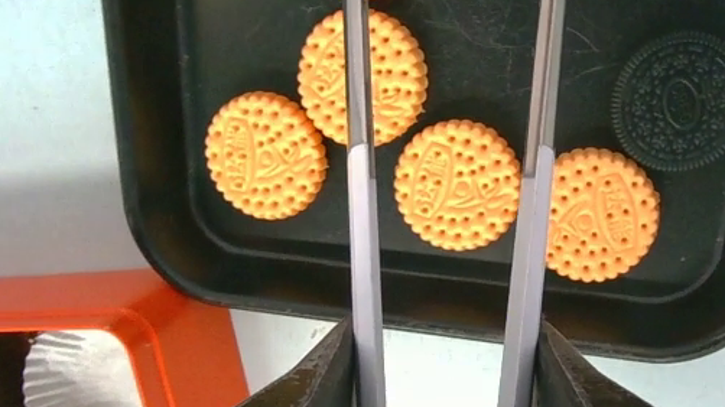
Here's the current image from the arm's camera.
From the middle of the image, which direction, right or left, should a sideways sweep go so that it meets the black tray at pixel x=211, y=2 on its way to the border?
Left
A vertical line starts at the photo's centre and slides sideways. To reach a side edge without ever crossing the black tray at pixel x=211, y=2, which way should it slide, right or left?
Right
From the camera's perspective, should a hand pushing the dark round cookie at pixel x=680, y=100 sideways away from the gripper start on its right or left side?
Left
